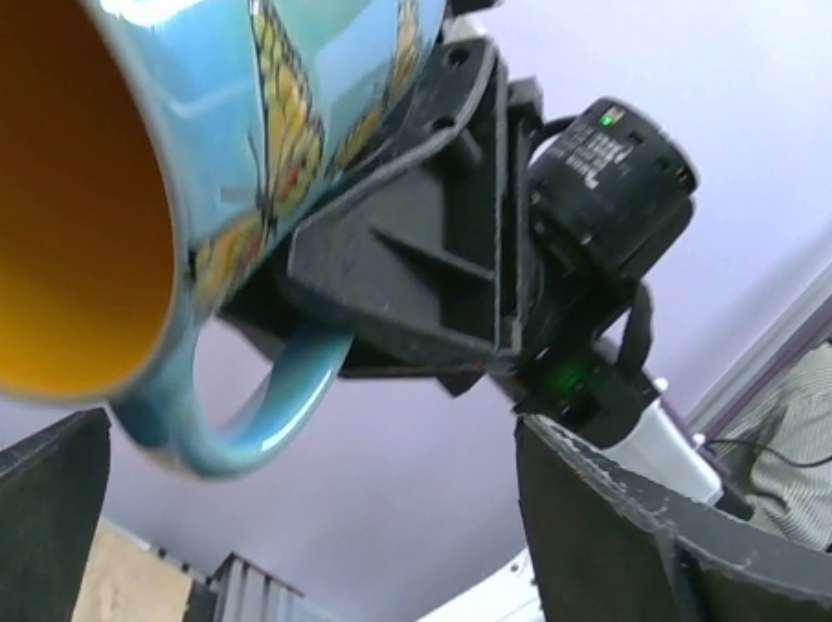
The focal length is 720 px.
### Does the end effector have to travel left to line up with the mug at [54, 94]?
yes

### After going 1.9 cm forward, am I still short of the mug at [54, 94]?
yes

